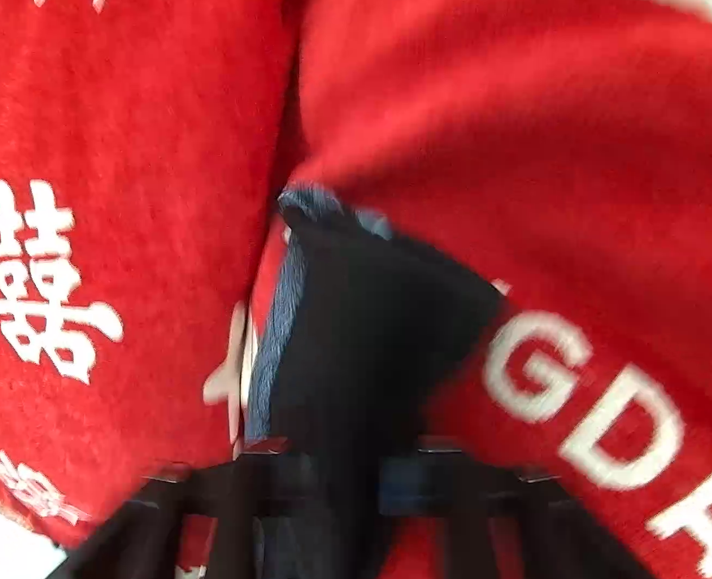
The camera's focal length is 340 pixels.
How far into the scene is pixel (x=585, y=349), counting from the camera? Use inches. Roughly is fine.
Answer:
approximately 4 inches
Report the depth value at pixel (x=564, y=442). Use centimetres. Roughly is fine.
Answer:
approximately 10 centimetres
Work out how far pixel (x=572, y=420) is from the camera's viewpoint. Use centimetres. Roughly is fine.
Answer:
approximately 10 centimetres
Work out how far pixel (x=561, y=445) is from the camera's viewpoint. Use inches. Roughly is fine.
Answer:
approximately 4 inches
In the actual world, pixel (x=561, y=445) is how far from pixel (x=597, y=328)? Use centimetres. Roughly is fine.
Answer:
approximately 5 centimetres
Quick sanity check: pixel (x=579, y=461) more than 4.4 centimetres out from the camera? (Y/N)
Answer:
Y
